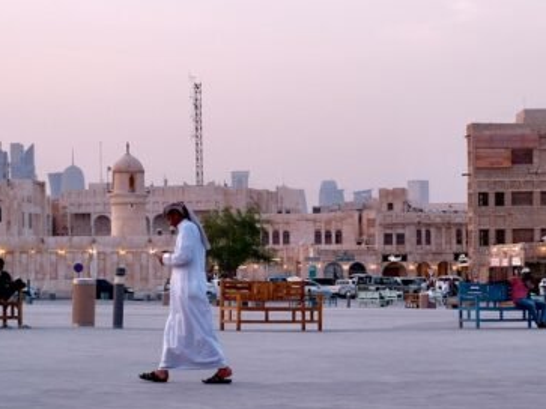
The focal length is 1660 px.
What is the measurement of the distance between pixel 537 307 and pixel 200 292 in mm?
17380

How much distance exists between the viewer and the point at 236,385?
51.7ft

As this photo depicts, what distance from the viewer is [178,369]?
16397 mm

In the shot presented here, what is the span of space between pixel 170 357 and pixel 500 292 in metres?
19.3

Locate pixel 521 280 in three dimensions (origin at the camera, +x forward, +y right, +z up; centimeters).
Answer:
(3466, 521, -160)

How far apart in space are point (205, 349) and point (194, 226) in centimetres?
163

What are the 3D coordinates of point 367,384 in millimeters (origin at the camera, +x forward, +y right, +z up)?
(15765, 900, -1708)

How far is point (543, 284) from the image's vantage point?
58.6 m

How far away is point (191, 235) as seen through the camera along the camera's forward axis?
17.4 meters

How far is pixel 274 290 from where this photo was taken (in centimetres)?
3173

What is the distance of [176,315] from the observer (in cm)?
1674

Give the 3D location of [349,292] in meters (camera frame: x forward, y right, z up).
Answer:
(74.05, 3.42, -3.93)

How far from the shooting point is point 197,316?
1662 centimetres

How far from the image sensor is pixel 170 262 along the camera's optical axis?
17.5 meters

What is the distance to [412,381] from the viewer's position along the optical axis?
16.2 metres
